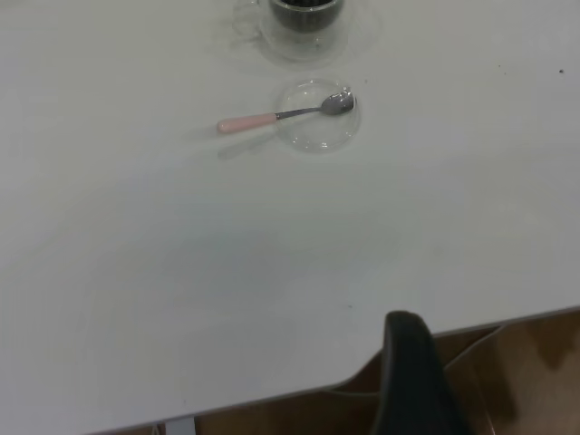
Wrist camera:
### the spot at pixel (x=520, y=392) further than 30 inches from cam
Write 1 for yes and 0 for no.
1

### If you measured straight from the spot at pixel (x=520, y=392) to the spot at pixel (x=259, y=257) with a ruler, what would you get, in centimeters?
It's about 90.1 centimeters.

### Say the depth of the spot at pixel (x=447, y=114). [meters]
It's about 0.549 meters away.

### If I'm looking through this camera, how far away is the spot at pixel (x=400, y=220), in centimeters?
Roughly 50.3 centimeters.

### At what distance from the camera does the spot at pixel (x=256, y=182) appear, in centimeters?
Estimated at 52.2 centimeters.

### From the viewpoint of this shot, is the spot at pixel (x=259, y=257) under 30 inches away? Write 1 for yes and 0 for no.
1

